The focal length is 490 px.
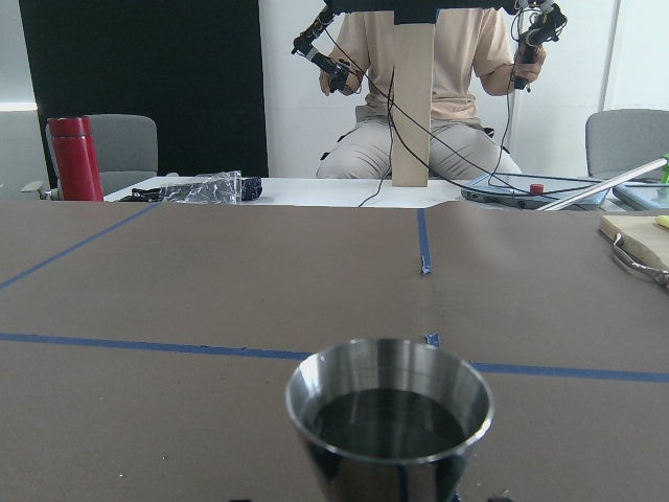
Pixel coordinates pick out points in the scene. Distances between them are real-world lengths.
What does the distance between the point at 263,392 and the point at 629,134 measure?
2.192m

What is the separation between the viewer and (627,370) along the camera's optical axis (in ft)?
1.040

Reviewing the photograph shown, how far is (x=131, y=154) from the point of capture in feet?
7.139

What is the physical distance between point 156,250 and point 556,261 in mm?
435

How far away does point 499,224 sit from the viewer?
2.046ft

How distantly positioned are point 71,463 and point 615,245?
20.25 inches

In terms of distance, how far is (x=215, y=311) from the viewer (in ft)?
1.346

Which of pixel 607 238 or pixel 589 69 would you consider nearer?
pixel 607 238

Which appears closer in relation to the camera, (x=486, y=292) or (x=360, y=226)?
(x=486, y=292)

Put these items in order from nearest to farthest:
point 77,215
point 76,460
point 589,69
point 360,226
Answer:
1. point 76,460
2. point 360,226
3. point 77,215
4. point 589,69

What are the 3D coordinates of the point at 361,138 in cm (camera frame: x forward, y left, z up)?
(155.4, -8.3, 36.8)

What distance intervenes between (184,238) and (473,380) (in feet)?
1.706

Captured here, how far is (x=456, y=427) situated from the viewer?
0.125 metres

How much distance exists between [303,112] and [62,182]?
183.5 centimetres

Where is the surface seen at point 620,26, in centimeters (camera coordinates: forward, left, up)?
(225.3, -133.0, 105.8)

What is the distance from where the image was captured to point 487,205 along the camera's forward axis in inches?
43.52

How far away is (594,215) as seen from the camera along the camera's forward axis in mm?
651

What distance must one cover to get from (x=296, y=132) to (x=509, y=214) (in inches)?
80.88

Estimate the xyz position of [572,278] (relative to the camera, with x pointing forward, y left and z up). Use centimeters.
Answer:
(45.9, -22.4, -2.4)

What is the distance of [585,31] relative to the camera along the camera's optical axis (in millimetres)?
2283

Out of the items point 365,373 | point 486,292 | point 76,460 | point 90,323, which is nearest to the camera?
point 365,373

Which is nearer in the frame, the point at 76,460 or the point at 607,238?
the point at 76,460

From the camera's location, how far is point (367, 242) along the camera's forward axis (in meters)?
0.567
